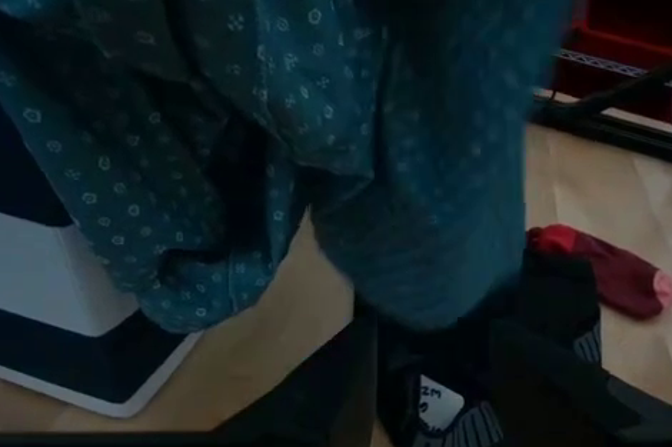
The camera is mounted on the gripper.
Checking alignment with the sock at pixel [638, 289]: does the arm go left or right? right
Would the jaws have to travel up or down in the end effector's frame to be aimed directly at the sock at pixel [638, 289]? down
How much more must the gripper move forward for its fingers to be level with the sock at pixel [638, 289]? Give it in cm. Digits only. 29.1
